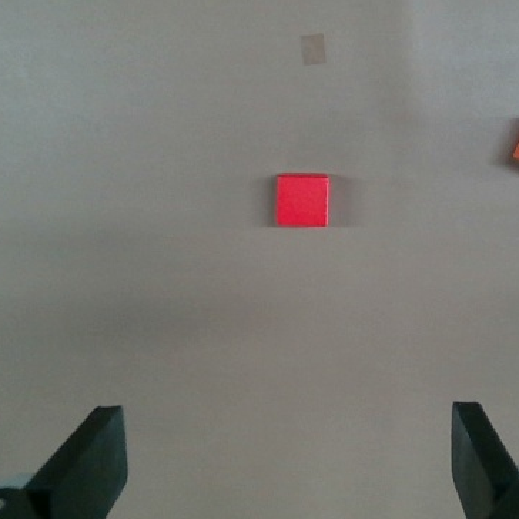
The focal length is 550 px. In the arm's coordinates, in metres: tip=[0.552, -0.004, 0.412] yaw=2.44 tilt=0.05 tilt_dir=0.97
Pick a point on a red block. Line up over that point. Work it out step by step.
Red block: at (301, 193)
Going straight down, the gripper lands at: (314, 218)
Gap right in the picture ≈ -0.011 m
Gap up in the picture ≈ 0.024 m
Picture right, in the arm's axes = (cos(yaw), sin(yaw)) = (cos(2.44), sin(2.44)) = (-0.764, 0.645)
Picture up, in the arm's axes = (-sin(yaw), cos(yaw)) = (-0.645, -0.764)
Move = gap right × picture right + gap up × picture up = -0.011 × (-0.764, 0.645) + 0.024 × (-0.645, -0.764) = (-0.007, -0.025) m
New position = tip + move = (0.552, -0.004) + (-0.007, -0.025) = (0.545, -0.029) m
Distance to move = √((-0.007)² + (-0.025)²) = 0.026 m
Lined up before moving (within 0.02 m)? 0.026 ≥ 0.02, so no
